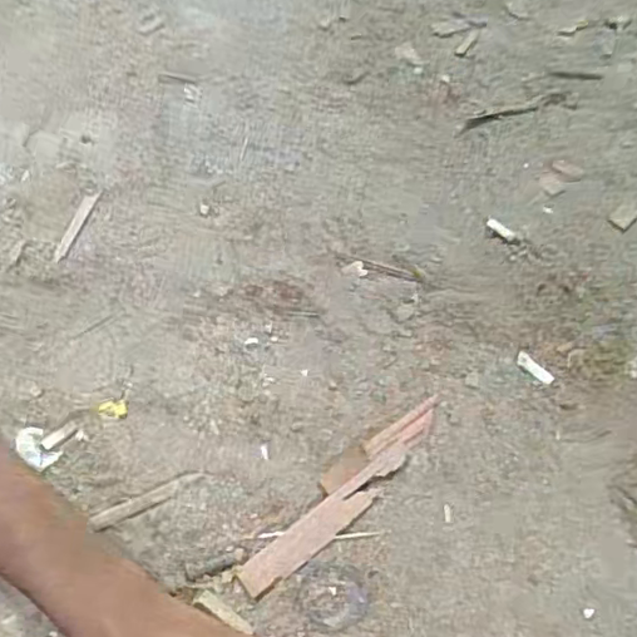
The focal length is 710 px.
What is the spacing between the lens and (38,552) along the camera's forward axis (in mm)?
333

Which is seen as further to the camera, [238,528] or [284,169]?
[284,169]

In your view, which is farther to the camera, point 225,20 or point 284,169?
point 225,20

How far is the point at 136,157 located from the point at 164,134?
0.037 metres

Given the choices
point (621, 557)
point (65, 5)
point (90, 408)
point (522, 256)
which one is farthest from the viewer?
point (65, 5)

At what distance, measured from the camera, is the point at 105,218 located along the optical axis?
0.600 meters

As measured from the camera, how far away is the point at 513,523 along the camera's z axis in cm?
47.8

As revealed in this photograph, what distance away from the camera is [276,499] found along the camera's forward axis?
1.606 ft

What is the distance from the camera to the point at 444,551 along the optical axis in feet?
1.545

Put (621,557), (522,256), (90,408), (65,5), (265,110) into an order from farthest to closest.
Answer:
(65,5) → (265,110) → (522,256) → (90,408) → (621,557)

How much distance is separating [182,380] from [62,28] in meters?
0.409

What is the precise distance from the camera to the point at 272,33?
27.66 inches

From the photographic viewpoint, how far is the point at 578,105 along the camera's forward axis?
0.648 metres

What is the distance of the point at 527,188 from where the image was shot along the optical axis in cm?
60.4

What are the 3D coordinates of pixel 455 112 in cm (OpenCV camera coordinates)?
(11.9, -17.9, 65.4)

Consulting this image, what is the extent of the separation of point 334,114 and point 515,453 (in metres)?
0.337

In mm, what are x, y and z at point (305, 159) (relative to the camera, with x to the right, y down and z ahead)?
(-12, -134, 626)

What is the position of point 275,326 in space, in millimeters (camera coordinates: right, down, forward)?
(-34, 7, 556)

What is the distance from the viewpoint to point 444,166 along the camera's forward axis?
0.618 metres

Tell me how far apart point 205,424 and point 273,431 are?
0.051 meters

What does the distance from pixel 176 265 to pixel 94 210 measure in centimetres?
9.1

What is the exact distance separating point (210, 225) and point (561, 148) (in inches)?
11.83

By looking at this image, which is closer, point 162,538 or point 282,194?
point 162,538
